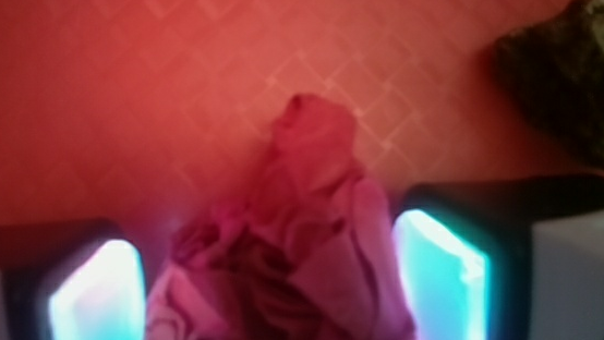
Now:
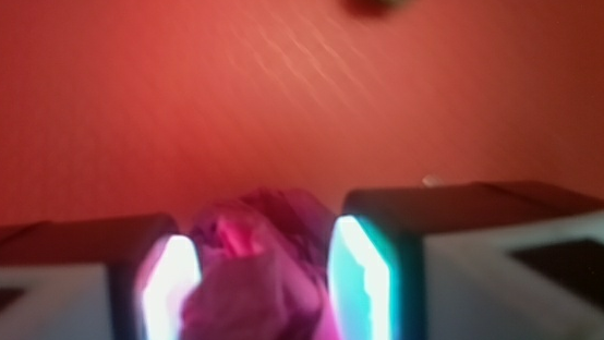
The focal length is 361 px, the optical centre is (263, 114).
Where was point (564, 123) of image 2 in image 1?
out of view
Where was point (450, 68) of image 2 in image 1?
out of view
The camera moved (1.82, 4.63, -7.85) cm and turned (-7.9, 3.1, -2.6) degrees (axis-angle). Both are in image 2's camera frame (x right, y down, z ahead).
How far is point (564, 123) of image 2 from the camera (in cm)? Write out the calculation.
Match in image 1: out of view, so can't triangulate
Estimated depth ≈ 15.7 cm
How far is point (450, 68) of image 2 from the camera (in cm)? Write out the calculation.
Match in image 1: out of view, so can't triangulate
Estimated depth ≈ 15.3 cm
